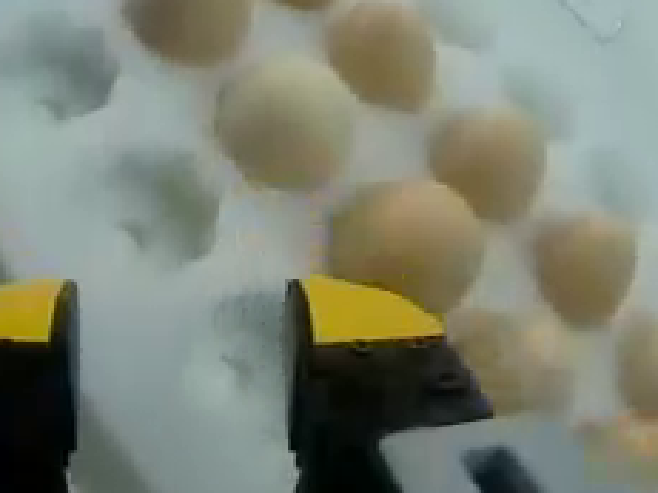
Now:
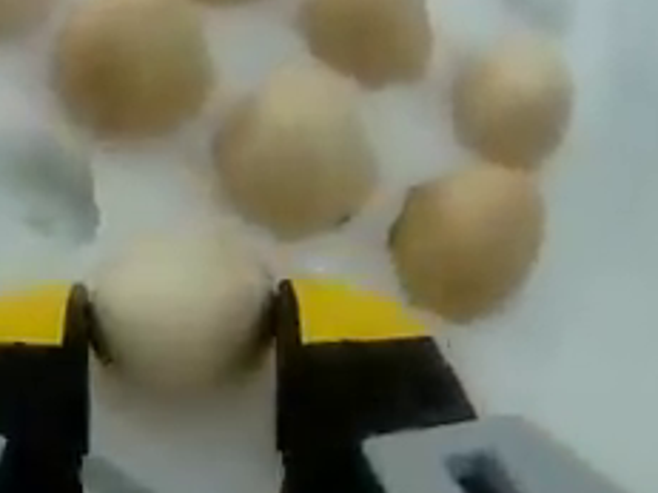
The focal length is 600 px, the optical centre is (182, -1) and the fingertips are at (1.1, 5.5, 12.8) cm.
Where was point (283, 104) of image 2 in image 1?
[522, 328]
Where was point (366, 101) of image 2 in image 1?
[568, 338]
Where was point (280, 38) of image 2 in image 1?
[518, 266]
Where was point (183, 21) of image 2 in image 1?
[473, 239]
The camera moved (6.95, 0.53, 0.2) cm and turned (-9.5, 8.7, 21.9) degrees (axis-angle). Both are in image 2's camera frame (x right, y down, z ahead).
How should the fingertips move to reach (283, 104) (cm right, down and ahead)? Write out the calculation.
In image 1: (522, 328)
Lens distortion: too large to triangulate
Estimated depth ~ 14.3 cm
Right of the camera = (x - centre x) * depth / focal length = (283 - 182) * 14.3 / 600 = 2.4 cm
Down from the camera = (y - centre y) * depth / focal length = (104 - (-1)) * 14.3 / 600 = 2.5 cm
Offset = (right, down, depth) - fingertips = (2.4, 2.5, 14.3) - (1.1, 5.5, 12.8) = (1.3, -3.0, 1.5) cm
Is that point where the fingertips would close? no
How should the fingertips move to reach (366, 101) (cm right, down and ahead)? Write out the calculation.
In image 1: (568, 338)
Lens distortion: too large to triangulate
Estimated depth ~ 16.2 cm
Right of the camera ~ 5.2 cm
Down from the camera ~ 2.9 cm
Offset = (right, down, depth) - fingertips = (5.2, 2.9, 16.2) - (1.1, 5.5, 12.8) = (4.1, -2.6, 3.4) cm
Is that point where the fingertips would close? no
